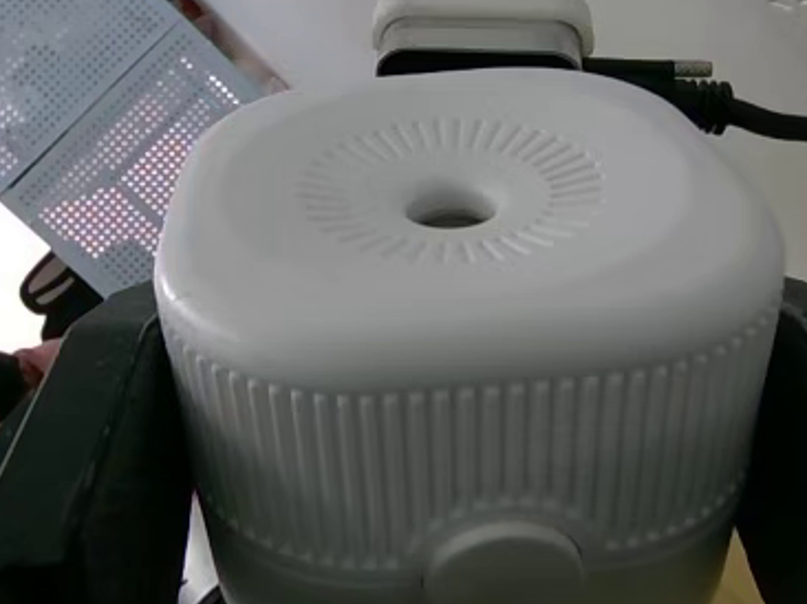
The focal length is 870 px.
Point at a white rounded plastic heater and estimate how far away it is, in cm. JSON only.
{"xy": [472, 300], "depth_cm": 6.8}
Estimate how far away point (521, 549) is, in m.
0.070
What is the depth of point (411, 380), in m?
0.066
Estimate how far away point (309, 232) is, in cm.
7.8
